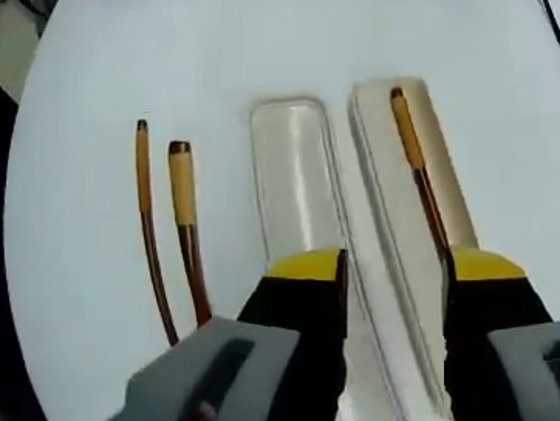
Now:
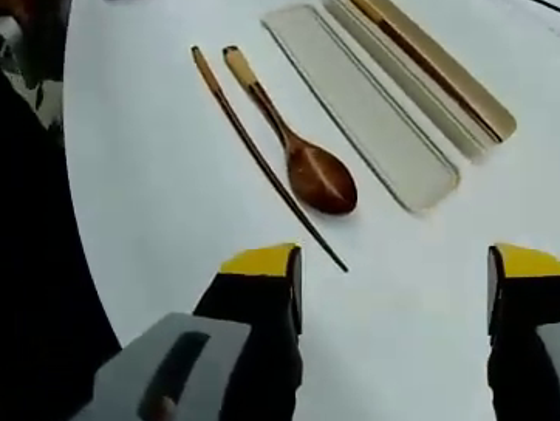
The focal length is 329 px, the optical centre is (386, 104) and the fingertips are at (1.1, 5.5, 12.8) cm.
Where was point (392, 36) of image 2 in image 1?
[423, 196]
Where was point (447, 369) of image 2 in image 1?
out of view
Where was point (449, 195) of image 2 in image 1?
out of view
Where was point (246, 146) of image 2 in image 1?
[156, 298]
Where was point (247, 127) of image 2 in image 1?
[164, 277]
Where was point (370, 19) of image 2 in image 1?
[406, 155]
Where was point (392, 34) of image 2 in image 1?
[424, 193]
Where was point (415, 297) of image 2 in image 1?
out of view
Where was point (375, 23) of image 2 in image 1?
[409, 166]
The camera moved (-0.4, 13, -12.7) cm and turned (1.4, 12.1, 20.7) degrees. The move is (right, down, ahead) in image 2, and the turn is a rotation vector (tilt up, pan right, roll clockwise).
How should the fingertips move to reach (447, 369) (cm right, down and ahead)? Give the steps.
Same point in image 1: out of view, so can't triangulate
Depth by eye: about 16.3 cm
Right of the camera: about 4.1 cm
Down from the camera: about 17.6 cm
From the fingertips = (right, down, depth) - fingertips = (4.1, 17.6, 16.3) - (1.1, 5.5, 12.8) = (3.0, 12.1, 3.5) cm
Would the fingertips close on that exact spot? no
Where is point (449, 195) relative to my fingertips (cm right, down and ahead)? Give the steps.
Same point in image 1: out of view, so can't triangulate
Depth by eye: about 24.4 cm
Right of the camera: about 4.9 cm
Down from the camera: about 7.0 cm
From the fingertips = (right, down, depth) - fingertips = (4.9, 7.0, 24.4) - (1.1, 5.5, 12.8) = (3.8, 1.5, 11.6) cm
Would the fingertips close on that exact spot? no
